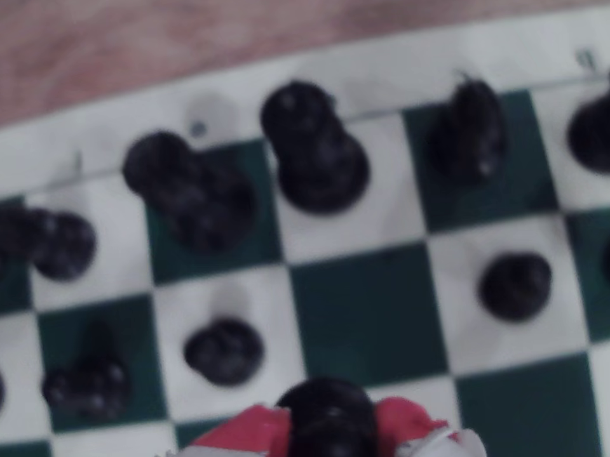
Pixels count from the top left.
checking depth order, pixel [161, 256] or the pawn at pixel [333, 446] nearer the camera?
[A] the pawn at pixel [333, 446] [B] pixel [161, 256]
[A] the pawn at pixel [333, 446]
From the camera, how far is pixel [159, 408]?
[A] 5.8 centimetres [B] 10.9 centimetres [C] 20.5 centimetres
[C] 20.5 centimetres
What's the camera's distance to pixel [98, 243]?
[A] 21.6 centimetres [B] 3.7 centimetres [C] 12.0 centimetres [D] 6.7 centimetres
[A] 21.6 centimetres
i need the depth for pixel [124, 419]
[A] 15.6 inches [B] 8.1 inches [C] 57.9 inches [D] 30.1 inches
[B] 8.1 inches
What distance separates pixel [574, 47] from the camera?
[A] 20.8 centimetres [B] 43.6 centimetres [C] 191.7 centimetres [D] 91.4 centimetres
[A] 20.8 centimetres
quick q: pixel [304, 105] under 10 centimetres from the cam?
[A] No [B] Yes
[A] No
